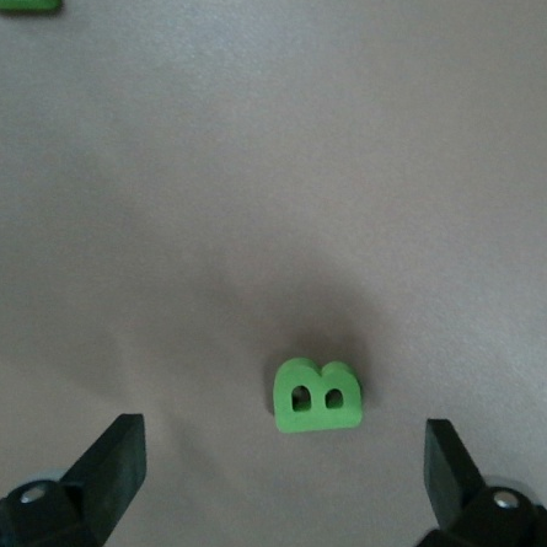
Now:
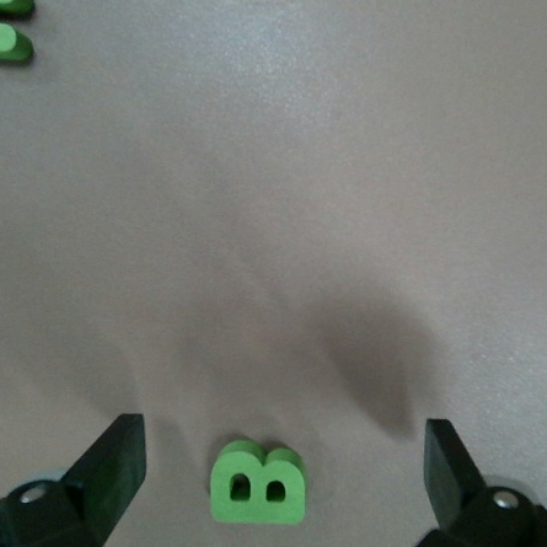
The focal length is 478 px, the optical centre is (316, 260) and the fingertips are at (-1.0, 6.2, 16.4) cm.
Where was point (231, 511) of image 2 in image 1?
[295, 422]
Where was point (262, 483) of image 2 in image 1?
[321, 392]
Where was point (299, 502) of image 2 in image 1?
[356, 406]
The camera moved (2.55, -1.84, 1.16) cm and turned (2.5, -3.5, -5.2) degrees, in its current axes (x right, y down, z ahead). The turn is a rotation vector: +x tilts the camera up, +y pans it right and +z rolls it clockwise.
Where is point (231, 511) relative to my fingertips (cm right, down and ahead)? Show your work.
Same point in image 1: (295, 422)
Lens distortion: small
Without the rotation = (295, 422) rotated by (-2.5, 3.5, 5.2) degrees = (308, 444)
Disparity in x = 308 − 231 = 77 px
Pixels from centre = 308 − 316 = -8 px
Depth = (focal length × move right − pixels from centre × move ahead) / disparity = (478 × 2.55 − (-8) × 1.16) / 77 = (1218.9 − (-9.28)) / 77 = 1228.18 / 77 = 16.0 cm
Right of the camera = (x − centre x) × depth / focal length = (231 − 316) × 16.0 / 478 = -2.8 cm
Down from the camera = (y − centre y) × depth / focal length = (511 − 260) × 16.0 / 478 = 8.4 cm
From the fingertips = (right, down, depth) − fingertips = (-2.8, 8.4, 16.0) − (-1.0, 6.2, 16.4) = (-1.8, 2.2, -0.4) cm
Between the fingers? no
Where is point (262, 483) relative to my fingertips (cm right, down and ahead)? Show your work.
Same point in image 1: (321, 392)
Lens distortion: small
Without the rotation = (321, 392) rotated by (-2.5, 3.5, 5.2) degrees = (337, 416)
Disparity in x = 337 − 262 = 75 px
Pixels from centre = 337 − 316 = 21 px
Depth = (focal length × move right − pixels from centre × move ahead) / disparity = (478 × 2.55 − 21 × 1.16) / 75 = (1218.9 − 24.36) / 75 = 1194.54 / 75 = 15.9 cm
Right of the camera = (x − centre x) × depth / focal length = (262 − 316) × 15.9 / 478 = -1.8 cm
Down from the camera = (y − centre y) × depth / focal length = (483 − 260) × 15.9 / 478 = 7.4 cm
From the fingertips = (right, down, depth) − fingertips = (-1.8, 7.4, 15.9) − (-1.0, 6.2, 16.4) = (-0.8, 1.2, -0.5) cm
Between the fingers? maybe
